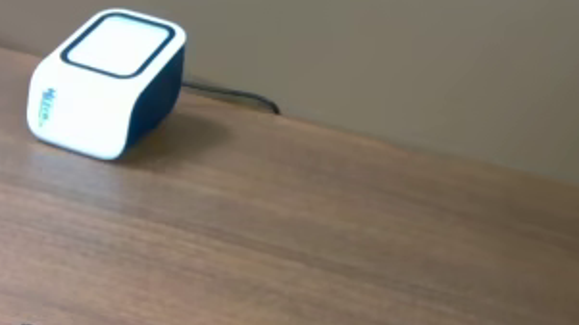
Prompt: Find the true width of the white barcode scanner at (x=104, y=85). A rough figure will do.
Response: approx. 11 centimeters

